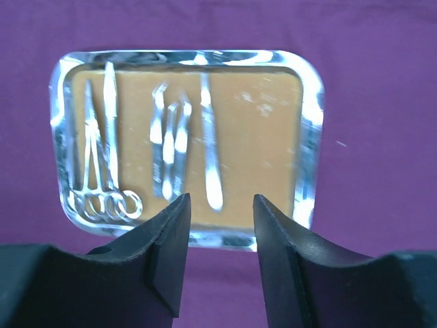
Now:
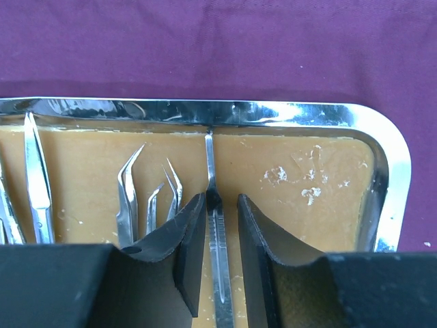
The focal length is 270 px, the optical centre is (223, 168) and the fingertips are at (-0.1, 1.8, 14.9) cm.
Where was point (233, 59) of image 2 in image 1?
[218, 30]
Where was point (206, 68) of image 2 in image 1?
[203, 35]
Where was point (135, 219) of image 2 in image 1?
[162, 125]
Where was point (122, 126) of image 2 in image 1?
[157, 69]
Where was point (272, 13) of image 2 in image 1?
[240, 4]
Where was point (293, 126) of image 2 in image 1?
[251, 65]
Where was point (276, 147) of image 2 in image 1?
[243, 79]
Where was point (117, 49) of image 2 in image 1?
[155, 26]
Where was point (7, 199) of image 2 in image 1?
[93, 112]
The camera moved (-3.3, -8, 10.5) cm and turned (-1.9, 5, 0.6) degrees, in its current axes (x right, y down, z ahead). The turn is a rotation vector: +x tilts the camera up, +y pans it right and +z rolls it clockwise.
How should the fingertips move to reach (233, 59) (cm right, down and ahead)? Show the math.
Same point in image 1: (218, 30)
Lens distortion: small
Without the rotation = (218, 30) rotated by (1.9, -5, -0.6) degrees = (192, 18)
Disparity in x = 192 - 233 = -41 px
Pixels from centre = 192 - 223 = -31 px
Depth = (focal length * move right - pixels from centre * move ahead) / disparity = (270 * (-3.3) - (-31) * 10.5) / (-41) = (-891 - (-325.5)) / (-41) = -565.5 / (-41) = 13.8 cm
Right of the camera = (x - centre x) * depth / focal length = (233 - 223) * 13.8 / 270 = 0.5 cm
Down from the camera = (y - centre y) * depth / focal length = (59 - 168) * 13.8 / 270 = -5.6 cm
From the fingertips = (right, down, depth) - fingertips = (0.5, -5.6, 13.8) - (-0.1, 1.8, 14.9) = (0.6, -7.4, -1.1) cm
Between the fingers? no
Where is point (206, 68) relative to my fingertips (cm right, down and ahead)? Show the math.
Same point in image 1: (203, 35)
Lens distortion: small
Without the rotation = (203, 35) rotated by (1.9, -5, -0.6) degrees = (177, 23)
Disparity in y = 23 - 68 = -45 px
Pixels from centre = 23 - 168 = -145 px
Depth = (focal length * move down - pixels from centre * move ahead) / disparity = (270 * (-8) - (-145) * 10.5) / (-45) = (-2160 - (-1522.5)) / (-45) = -637.5 / (-45) = 14.2 cm
Right of the camera = (x - centre x) * depth / focal length = (206 - 223) * 14.2 / 270 = -0.9 cm
Down from the camera = (y - centre y) * depth / focal length = (68 - 168) * 14.2 / 270 = -5.3 cm
From the fingertips = (right, down, depth) - fingertips = (-0.9, -5.3, 14.2) - (-0.1, 1.8, 14.9) = (-0.8, -7.1, -0.7) cm
Between the fingers? no
